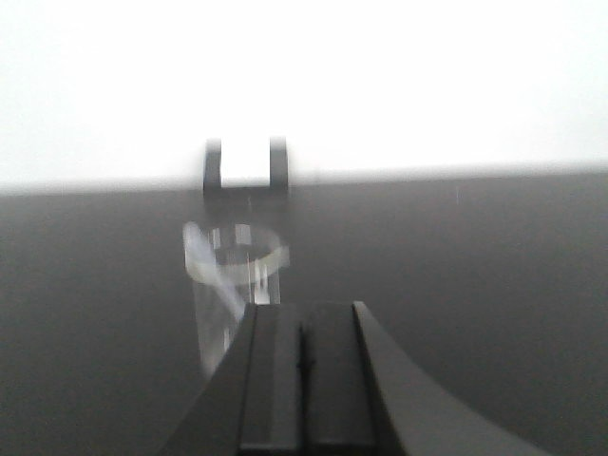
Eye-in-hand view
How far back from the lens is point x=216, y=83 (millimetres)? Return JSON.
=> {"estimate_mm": 829}
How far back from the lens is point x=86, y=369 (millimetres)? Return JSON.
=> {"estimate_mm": 398}
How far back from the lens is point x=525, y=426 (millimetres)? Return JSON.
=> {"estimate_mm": 322}
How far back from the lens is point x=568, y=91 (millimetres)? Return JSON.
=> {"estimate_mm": 865}
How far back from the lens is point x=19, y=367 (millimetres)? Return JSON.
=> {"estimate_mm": 408}
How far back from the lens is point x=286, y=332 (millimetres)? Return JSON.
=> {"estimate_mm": 102}
